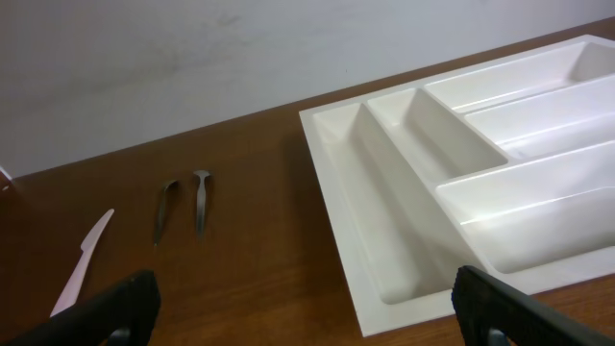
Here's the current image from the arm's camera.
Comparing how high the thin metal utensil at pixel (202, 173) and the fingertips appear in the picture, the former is higher.
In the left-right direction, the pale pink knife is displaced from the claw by 26 centimetres to the left.
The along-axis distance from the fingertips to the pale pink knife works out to 17 centimetres.
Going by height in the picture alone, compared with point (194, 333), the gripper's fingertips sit higher.
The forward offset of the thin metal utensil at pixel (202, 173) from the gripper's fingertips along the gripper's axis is 35 centimetres.
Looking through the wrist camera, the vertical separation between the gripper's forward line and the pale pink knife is 19 centimetres down.
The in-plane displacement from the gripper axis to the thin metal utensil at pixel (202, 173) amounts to 16 centimetres to the left and 14 centimetres down.
